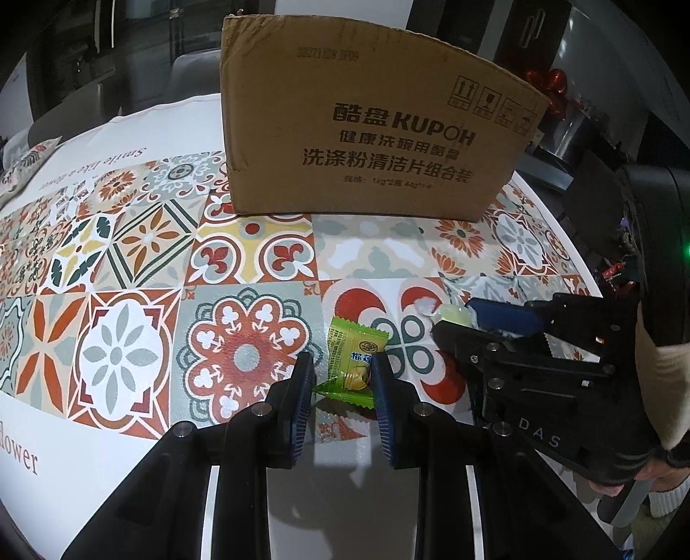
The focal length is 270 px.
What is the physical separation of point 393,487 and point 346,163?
19.8cm

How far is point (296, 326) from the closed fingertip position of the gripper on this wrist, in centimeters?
3.6

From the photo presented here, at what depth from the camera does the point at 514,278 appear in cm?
20.7

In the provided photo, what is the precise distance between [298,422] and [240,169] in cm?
15.4

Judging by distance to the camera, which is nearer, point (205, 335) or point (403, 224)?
point (205, 335)

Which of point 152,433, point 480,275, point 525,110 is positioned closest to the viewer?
point 152,433

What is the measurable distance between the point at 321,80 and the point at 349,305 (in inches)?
5.35

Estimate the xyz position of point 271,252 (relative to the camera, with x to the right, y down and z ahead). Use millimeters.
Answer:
(-48, -28, 178)

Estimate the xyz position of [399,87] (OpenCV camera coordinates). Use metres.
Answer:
(0.033, -0.120, 0.118)

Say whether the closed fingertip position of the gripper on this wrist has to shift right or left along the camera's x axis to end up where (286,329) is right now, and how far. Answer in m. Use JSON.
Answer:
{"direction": "left", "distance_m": 0.032}

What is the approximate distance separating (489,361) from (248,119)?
7.13 inches

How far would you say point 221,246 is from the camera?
0.569 ft

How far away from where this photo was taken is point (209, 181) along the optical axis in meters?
0.21

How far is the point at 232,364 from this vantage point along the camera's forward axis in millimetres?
132

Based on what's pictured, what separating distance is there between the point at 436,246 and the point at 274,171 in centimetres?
13.9

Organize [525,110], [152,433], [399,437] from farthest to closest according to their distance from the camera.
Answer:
[525,110], [152,433], [399,437]

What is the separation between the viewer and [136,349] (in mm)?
123

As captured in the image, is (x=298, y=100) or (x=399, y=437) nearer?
(x=399, y=437)

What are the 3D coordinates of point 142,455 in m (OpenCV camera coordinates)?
(-0.107, 0.088, 0.092)

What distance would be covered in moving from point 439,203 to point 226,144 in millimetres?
174

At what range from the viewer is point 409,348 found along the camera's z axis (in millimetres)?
155

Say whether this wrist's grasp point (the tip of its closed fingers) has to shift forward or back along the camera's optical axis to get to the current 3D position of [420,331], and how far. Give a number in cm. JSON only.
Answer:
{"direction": "forward", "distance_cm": 3.1}

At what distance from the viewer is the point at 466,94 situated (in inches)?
4.70

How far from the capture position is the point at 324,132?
0.463ft

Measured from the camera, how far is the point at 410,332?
0.526 ft

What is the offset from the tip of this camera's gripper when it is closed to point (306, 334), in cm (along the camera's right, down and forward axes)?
(-2.0, -1.1, 1.9)

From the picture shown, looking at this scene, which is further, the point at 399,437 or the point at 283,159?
the point at 283,159
